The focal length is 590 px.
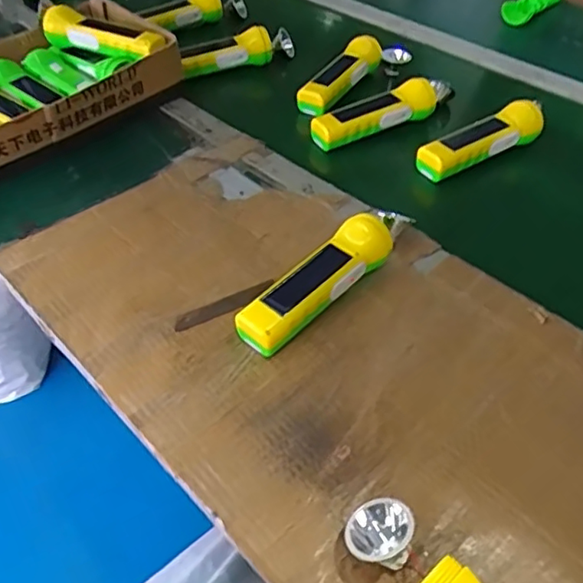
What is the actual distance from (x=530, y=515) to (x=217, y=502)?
0.218 m

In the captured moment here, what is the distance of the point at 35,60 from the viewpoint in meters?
0.811

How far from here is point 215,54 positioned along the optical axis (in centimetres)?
86.2

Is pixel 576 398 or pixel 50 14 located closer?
pixel 576 398

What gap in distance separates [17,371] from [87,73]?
0.739m

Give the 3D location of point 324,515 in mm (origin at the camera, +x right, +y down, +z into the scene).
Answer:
(23, 153, 407)

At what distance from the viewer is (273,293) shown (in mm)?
512

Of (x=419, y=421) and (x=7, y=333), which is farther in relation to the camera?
(x=7, y=333)

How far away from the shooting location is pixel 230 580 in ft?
1.485

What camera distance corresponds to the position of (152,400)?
1.542ft

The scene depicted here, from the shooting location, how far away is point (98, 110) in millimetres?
724

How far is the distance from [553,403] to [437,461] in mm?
113

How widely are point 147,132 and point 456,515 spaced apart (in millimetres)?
578

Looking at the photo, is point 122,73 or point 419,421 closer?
point 419,421

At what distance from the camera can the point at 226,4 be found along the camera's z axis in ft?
3.303

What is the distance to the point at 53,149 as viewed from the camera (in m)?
0.705

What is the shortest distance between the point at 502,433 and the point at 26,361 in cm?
111.3

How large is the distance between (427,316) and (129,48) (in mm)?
537

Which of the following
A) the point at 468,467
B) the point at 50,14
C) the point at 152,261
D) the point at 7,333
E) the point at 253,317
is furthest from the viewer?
the point at 7,333

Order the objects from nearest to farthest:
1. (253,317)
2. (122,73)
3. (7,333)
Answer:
1. (253,317)
2. (122,73)
3. (7,333)

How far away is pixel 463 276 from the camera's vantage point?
22.24 inches

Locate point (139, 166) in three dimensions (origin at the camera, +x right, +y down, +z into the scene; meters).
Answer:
(-0.179, -0.147, 0.700)

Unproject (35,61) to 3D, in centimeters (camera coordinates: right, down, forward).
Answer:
(-34.3, -30.8, 79.7)
